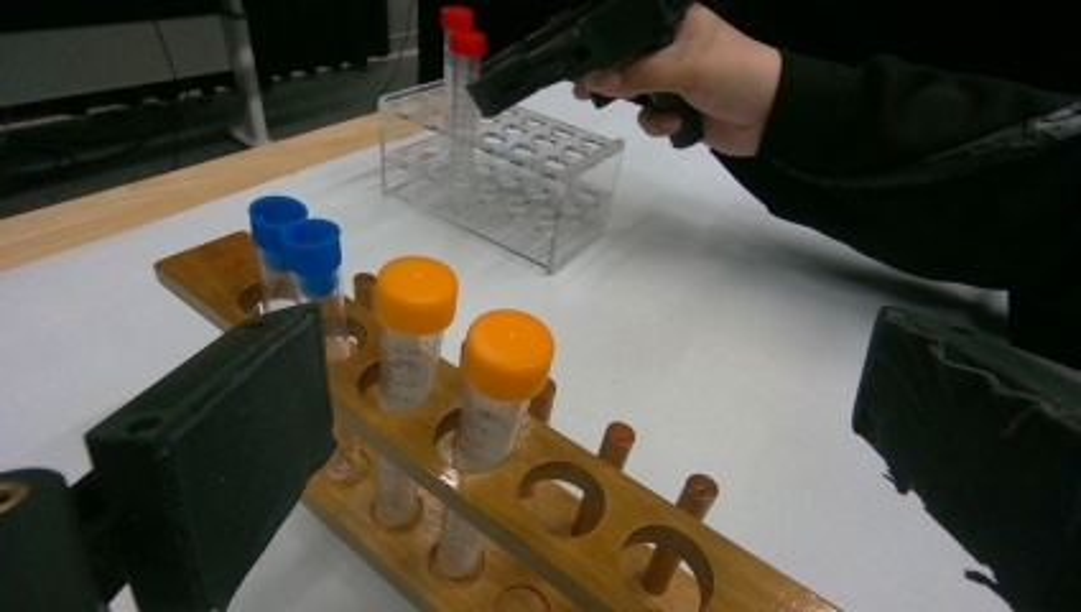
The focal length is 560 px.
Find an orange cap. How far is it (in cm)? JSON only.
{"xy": [414, 299], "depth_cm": 13.7}
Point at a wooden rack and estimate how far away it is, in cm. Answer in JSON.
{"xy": [595, 546], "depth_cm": 13.4}
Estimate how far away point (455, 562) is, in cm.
18.8
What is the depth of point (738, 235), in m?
0.443
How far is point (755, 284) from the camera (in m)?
0.391
